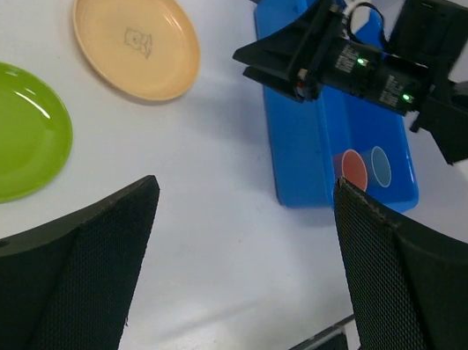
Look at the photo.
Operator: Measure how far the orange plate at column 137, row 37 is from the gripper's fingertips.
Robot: approx 17.4 in
